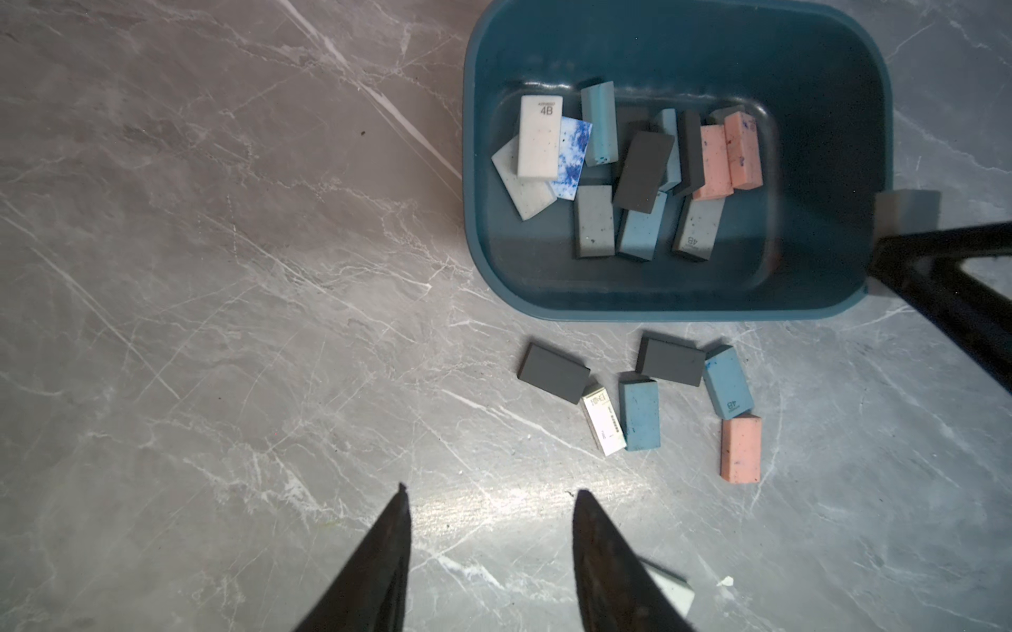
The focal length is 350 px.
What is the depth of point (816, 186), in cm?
23.6
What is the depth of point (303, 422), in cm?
23.0
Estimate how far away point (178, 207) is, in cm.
22.0
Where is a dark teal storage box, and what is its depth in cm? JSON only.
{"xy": [785, 58], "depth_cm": 22.1}
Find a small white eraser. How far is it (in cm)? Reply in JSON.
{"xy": [539, 108], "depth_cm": 20.8}
